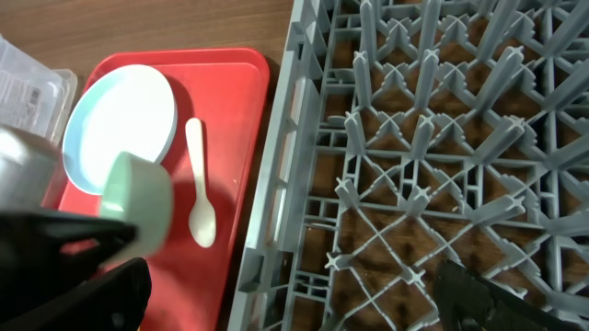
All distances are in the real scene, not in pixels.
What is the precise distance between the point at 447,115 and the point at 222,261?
0.27 metres

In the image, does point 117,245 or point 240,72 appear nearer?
point 117,245

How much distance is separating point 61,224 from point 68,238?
0.58 inches

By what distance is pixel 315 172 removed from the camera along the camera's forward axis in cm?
30.8

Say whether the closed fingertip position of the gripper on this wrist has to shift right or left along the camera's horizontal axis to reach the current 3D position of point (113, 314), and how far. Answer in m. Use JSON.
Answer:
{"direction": "left", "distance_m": 0.047}

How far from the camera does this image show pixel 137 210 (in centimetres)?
26.2

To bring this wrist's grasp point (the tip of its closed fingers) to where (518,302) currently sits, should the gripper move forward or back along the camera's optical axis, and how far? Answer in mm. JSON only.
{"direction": "back", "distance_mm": 28}

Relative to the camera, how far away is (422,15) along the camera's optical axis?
0.30 metres

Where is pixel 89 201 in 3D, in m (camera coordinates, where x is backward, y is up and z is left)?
(-0.392, -0.050, 0.267)

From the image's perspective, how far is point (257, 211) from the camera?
0.715ft

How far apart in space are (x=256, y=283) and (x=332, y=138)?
6.25 inches

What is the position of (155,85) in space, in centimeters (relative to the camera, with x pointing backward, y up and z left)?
(-40.2, 10.7, 18.5)

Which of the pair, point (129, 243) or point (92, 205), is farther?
point (92, 205)

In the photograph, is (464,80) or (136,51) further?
(136,51)

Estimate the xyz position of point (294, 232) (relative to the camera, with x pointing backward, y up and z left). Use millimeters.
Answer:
(-275, -62, -2)

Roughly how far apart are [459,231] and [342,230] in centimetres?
10.0

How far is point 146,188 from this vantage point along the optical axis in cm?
27.5

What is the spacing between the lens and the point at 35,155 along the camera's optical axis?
169 millimetres

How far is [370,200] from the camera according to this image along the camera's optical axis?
28.3cm

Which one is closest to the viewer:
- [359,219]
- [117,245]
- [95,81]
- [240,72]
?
[117,245]

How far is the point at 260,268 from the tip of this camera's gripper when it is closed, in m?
0.14

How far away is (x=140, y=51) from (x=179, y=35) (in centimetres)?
6.9

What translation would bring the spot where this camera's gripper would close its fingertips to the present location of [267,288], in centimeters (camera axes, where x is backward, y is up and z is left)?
(-14.0, -6.3, 1.9)

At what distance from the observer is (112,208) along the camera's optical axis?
10.38 inches

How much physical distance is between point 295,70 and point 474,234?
0.21 meters

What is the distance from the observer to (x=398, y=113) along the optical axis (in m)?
0.28

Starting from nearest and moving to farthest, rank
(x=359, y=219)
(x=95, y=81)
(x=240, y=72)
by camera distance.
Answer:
(x=359, y=219) → (x=240, y=72) → (x=95, y=81)
